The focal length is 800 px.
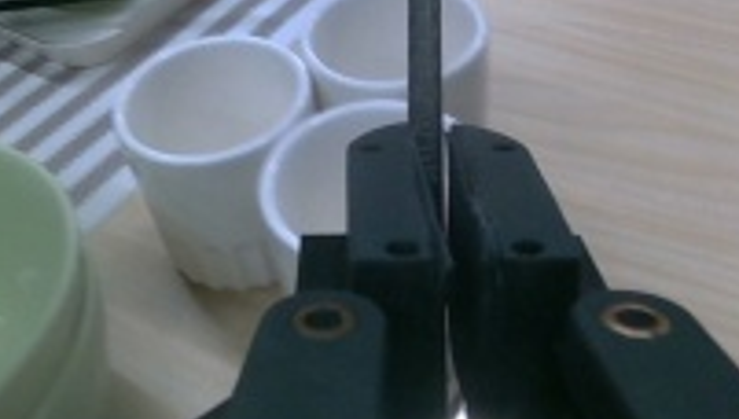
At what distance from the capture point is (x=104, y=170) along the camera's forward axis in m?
0.333

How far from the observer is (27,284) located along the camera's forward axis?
240 mm

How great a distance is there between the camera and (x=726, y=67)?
34.0 centimetres

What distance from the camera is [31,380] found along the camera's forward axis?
0.590 ft

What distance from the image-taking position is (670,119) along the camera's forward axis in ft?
1.055

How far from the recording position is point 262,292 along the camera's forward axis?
0.283 metres

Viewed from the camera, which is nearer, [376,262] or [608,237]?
[376,262]

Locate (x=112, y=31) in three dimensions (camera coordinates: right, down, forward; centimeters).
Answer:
(-13.2, -9.1, 40.0)

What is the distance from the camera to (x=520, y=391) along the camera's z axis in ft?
0.262

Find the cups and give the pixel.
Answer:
[215, 145]

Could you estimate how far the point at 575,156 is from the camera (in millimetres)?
313

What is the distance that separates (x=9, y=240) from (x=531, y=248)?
0.201 meters

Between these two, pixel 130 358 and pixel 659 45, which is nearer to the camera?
pixel 130 358

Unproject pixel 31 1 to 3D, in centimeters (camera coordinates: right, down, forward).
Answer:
(-16.8, -10.3, 38.5)

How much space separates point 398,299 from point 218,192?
0.170 metres

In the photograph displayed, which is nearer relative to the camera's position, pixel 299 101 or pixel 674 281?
pixel 299 101

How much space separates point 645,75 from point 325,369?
311 millimetres

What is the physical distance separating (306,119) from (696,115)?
171 mm
